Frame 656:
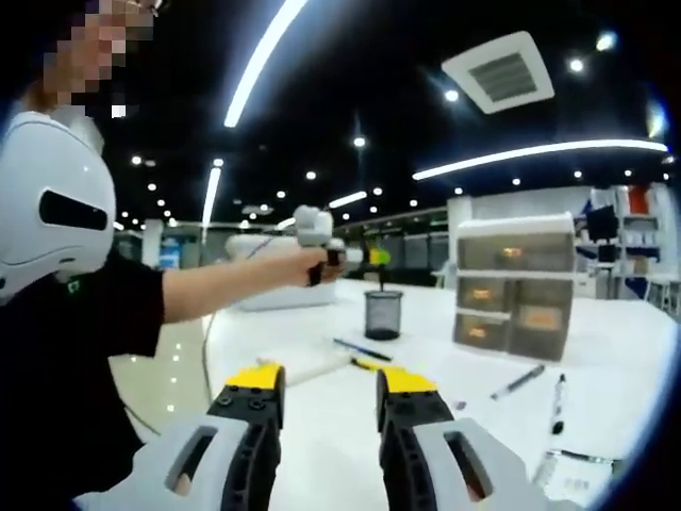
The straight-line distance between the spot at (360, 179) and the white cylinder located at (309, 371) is 475 cm.
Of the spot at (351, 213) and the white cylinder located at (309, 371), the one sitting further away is the spot at (351, 213).
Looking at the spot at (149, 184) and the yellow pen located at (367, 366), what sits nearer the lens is the yellow pen located at (367, 366).
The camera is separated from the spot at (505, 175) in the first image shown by 344 cm.
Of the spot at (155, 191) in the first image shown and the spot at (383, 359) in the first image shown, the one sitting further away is the spot at (155, 191) in the first image shown.
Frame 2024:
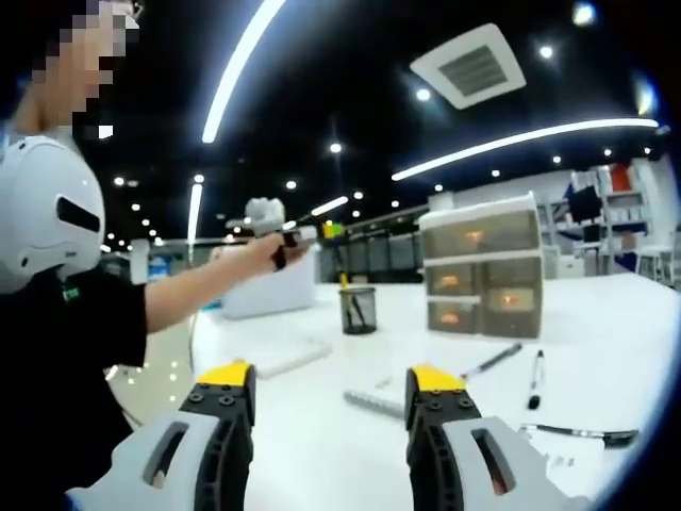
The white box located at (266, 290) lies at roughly 77 cm from the camera.
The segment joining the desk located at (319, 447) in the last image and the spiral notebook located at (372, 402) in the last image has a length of 7 cm.
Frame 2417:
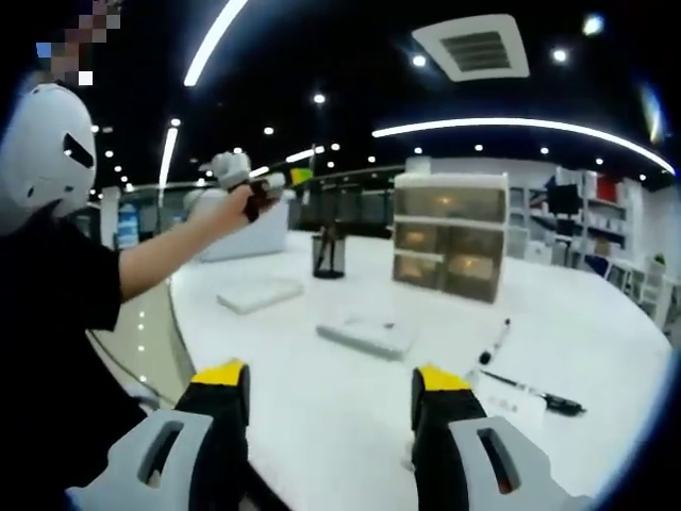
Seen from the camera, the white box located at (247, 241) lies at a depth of 78 cm.
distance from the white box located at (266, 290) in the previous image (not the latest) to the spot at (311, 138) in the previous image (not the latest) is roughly 292 cm
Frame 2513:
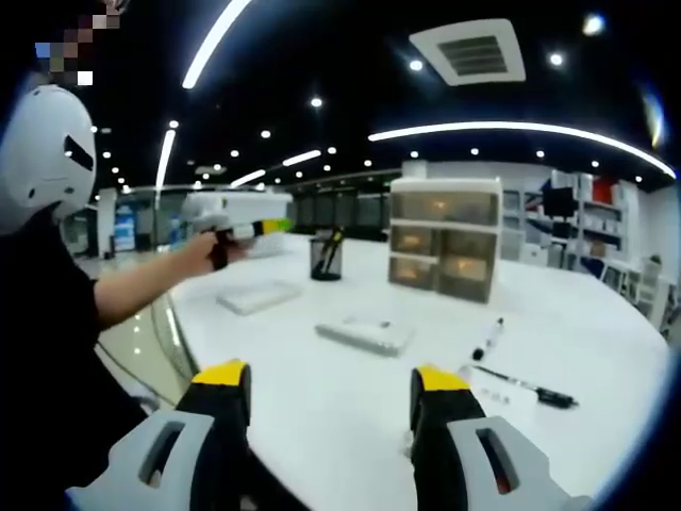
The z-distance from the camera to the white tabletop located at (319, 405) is 16 cm.
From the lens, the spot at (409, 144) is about 438 cm away.
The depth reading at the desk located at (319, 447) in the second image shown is 14 cm.
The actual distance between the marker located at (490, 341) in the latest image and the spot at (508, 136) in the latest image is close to 496 cm.
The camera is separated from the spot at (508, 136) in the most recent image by 293 cm.
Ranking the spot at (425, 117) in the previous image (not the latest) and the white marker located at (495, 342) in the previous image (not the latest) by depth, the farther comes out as the spot at (425, 117) in the previous image (not the latest).
